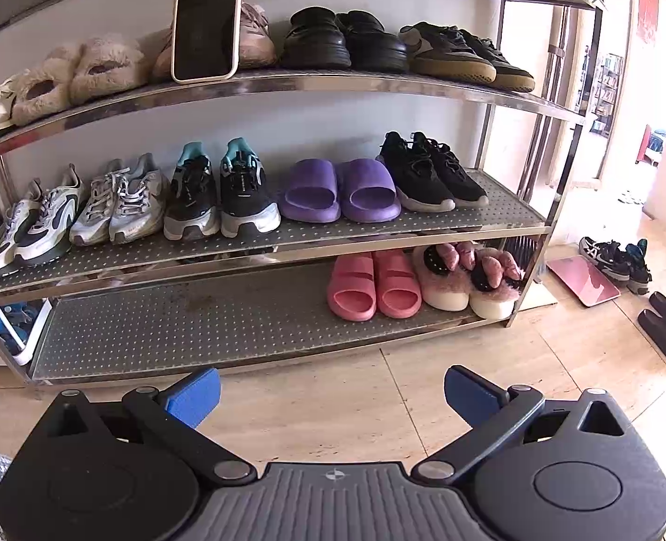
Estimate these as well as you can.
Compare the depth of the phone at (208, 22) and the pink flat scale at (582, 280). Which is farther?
The pink flat scale.
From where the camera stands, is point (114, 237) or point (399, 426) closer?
Point (114, 237).
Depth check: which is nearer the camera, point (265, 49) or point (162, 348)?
Point (265, 49).
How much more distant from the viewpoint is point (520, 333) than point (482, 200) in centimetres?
20.2 cm.
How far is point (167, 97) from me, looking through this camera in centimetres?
35.2 cm.
